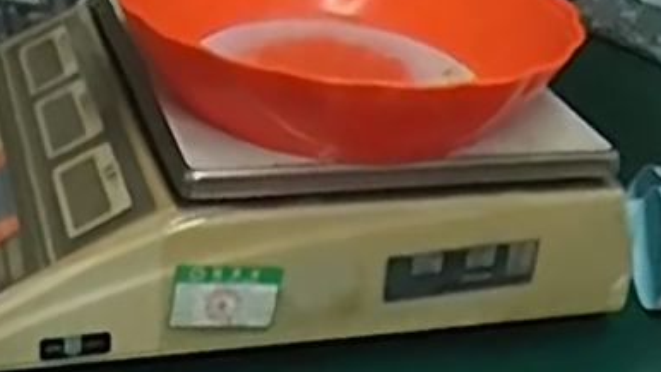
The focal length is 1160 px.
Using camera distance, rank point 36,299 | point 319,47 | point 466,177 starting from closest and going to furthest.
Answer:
point 36,299 → point 466,177 → point 319,47

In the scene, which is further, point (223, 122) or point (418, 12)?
point (418, 12)

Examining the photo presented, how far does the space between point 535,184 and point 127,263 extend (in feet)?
0.62

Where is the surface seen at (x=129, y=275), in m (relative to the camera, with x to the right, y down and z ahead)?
(-0.084, 0.037, 0.484)

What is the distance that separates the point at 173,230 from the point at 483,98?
5.53 inches

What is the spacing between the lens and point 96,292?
48.2 cm

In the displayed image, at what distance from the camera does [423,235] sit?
530mm

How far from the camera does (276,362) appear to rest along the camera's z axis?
0.53 metres

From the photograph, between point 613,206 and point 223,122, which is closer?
point 223,122

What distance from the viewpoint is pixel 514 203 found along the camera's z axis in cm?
53.9

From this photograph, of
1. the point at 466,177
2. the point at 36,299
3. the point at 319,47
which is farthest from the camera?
the point at 319,47

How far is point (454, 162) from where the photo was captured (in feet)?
1.72

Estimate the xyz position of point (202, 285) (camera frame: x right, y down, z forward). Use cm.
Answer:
(-5.5, 4.2, 49.6)

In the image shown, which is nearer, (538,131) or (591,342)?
(538,131)

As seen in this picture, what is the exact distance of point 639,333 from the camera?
24.83 inches

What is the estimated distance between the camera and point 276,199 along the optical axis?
19.61 inches

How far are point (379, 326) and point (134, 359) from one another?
0.12 m

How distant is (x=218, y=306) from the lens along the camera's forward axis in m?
0.50

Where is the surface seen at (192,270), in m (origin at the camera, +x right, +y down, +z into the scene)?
(-0.058, 0.036, 0.492)

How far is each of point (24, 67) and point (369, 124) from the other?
248 mm

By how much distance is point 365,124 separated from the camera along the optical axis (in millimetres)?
500

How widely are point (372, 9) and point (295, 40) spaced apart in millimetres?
61
